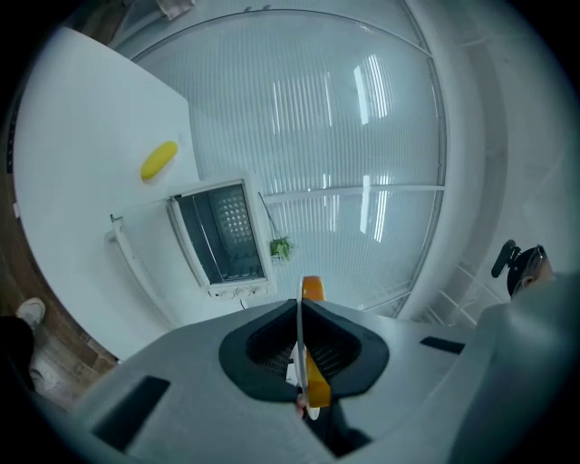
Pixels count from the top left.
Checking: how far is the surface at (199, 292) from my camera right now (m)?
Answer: 0.423 m.
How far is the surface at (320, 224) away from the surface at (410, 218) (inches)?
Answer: 27.2 in.
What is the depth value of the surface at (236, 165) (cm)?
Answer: 54.1 cm.
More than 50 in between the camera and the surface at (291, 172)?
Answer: No.
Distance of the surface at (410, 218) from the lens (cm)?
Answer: 79.5 cm.
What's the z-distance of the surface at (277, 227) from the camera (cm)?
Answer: 68.5 cm.
